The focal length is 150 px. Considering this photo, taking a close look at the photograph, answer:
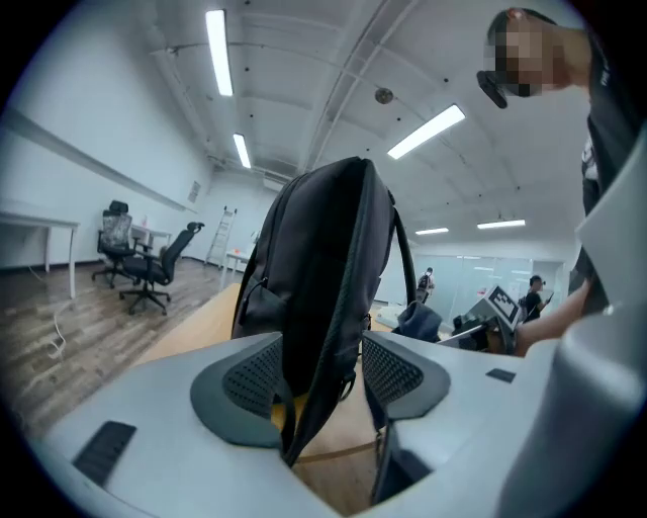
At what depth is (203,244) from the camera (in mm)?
3878

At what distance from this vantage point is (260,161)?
3.813 m

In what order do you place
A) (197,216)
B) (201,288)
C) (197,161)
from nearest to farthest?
(201,288)
(197,161)
(197,216)

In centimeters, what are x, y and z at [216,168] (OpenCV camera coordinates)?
(-345.7, -290.5, 388.6)

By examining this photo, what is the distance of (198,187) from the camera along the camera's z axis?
338.6 cm

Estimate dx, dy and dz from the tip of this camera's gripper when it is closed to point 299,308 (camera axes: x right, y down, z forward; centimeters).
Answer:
(-3.9, 0.7, 7.3)

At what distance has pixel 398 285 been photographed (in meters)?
5.681

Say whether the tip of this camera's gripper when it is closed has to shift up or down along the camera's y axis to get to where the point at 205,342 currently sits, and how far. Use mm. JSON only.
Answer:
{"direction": "down", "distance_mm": 133}

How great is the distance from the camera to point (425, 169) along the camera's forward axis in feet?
9.569

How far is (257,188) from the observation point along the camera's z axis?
14.302 feet

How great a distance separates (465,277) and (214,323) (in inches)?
239.80

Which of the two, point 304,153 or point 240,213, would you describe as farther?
point 240,213

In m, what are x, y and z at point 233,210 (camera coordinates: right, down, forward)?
(-2.793, -1.465, 4.151)

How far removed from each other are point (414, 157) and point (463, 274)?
4.023 metres

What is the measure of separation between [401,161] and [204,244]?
5.725 m

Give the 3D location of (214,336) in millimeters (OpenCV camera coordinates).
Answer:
(-266, 188, 301)

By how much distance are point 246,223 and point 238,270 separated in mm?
1445

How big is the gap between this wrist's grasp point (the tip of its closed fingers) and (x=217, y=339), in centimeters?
34.7

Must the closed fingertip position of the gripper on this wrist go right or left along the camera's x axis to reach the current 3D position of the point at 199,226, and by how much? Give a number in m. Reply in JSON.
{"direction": "left", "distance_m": 1.569}

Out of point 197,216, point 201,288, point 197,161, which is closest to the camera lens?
point 201,288

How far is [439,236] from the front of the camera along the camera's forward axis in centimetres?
528.2

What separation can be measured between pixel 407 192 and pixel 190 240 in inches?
200.50

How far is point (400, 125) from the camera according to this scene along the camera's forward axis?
6.773 feet

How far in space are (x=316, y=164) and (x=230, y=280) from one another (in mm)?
3553

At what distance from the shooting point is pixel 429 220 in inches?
202.37

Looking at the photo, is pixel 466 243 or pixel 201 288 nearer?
pixel 201 288

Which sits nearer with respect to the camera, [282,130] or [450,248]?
[282,130]
